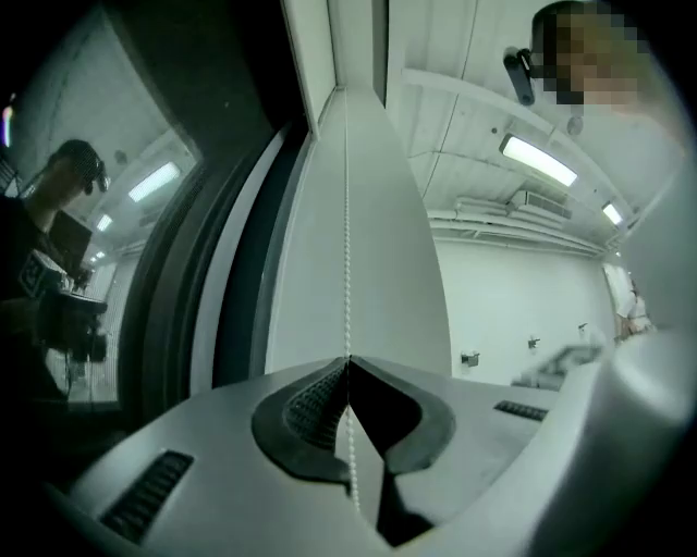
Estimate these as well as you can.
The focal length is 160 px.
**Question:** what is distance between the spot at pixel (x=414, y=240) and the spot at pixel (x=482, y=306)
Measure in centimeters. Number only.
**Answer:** 220.7

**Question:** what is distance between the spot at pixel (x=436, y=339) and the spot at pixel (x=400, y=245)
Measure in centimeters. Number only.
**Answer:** 14.1

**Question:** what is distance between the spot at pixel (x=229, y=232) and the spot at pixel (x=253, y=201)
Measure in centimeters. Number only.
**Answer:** 7.7

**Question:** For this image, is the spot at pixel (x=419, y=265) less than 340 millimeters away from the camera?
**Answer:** Yes.

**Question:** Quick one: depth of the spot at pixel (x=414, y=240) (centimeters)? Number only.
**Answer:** 23.8

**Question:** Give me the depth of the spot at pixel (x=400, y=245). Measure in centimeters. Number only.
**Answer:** 23.8

